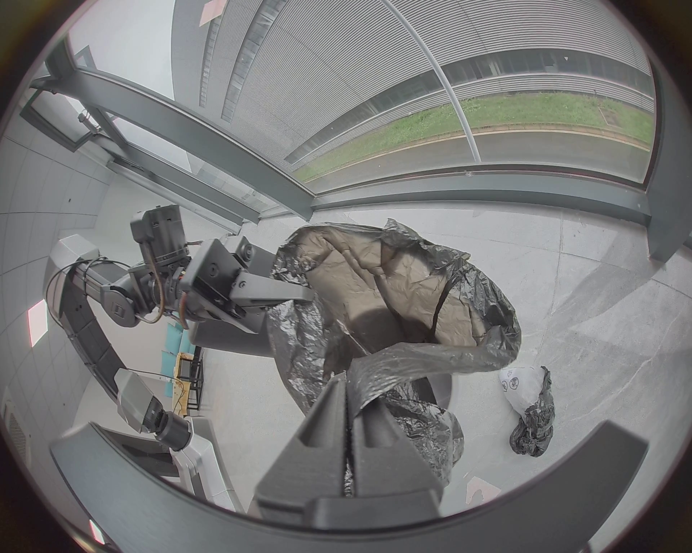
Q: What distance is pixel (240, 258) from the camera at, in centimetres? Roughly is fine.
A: 18 cm
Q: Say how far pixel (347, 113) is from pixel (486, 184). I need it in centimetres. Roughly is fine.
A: 43 cm
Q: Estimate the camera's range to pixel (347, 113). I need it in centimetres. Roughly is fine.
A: 43 cm
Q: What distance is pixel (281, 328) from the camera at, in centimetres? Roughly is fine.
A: 14 cm
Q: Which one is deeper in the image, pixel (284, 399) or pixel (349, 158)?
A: pixel (284, 399)
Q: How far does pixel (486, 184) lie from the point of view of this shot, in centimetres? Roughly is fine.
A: 40 cm
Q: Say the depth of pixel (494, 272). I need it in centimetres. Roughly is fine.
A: 37 cm
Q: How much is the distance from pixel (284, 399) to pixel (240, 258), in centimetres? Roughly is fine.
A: 86 cm
